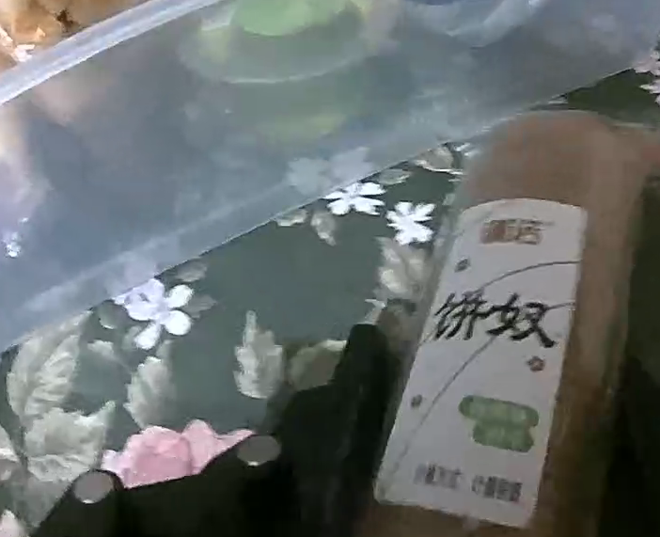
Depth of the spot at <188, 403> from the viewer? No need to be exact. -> 130 mm
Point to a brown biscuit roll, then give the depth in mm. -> <493, 386>, 86 mm
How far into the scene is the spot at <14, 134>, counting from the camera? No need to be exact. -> 90 mm
